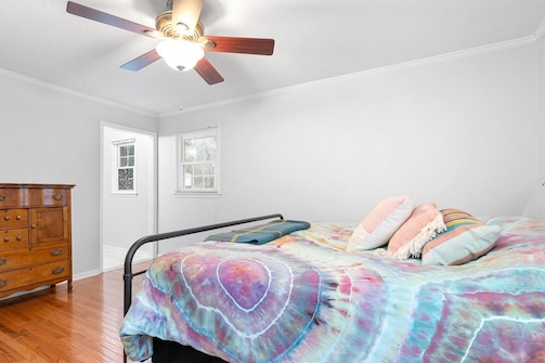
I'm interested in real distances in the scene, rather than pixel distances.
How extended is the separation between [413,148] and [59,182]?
4.12m

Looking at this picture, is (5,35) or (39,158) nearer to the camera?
(5,35)

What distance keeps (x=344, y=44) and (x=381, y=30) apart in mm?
333

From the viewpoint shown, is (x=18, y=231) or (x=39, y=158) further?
(x=39, y=158)

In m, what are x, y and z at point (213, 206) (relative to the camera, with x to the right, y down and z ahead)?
(-0.89, 0.38, 4.25)

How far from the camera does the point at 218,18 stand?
2178 millimetres

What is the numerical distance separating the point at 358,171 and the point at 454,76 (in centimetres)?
125

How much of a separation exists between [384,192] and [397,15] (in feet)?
5.37

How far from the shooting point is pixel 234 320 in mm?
1090

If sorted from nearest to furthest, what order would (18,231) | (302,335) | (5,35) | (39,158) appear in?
(302,335)
(5,35)
(18,231)
(39,158)

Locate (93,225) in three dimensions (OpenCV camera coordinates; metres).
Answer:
(-2.45, 0.61, 3.73)

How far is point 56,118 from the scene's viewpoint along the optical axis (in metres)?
3.40

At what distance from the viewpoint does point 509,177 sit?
2716mm

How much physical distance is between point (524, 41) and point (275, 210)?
2.87 m

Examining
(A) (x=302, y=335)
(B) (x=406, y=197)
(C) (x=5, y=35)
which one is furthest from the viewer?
(C) (x=5, y=35)

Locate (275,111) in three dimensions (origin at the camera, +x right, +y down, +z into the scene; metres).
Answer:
(0.03, -0.91, 3.80)

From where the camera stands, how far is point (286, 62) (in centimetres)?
299

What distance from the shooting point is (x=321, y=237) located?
6.55 feet

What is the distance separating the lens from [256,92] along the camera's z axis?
3863 millimetres

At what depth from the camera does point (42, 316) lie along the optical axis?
94.1 inches

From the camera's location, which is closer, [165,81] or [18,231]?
[18,231]

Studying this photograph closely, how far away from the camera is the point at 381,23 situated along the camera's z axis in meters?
2.35

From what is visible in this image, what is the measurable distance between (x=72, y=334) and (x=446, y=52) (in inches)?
161
